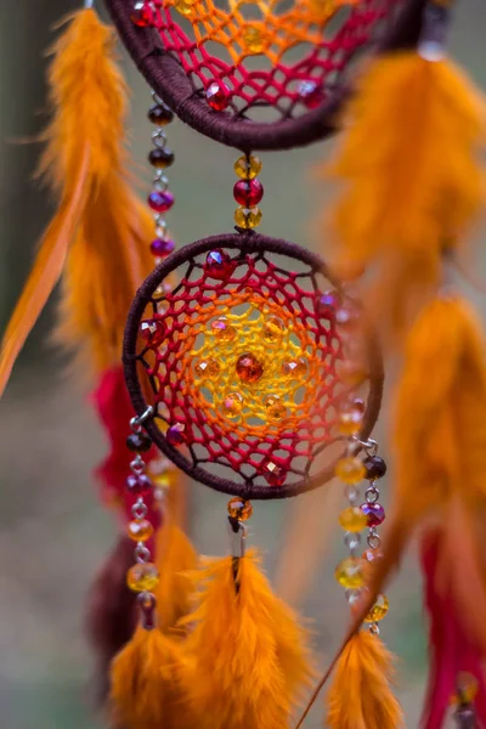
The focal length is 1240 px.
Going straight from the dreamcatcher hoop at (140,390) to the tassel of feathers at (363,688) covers 10 centimeters.
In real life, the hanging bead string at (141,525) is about 6 centimeters long.
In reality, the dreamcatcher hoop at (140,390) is 7 centimeters wide.
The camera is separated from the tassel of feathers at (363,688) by 33 centimeters.
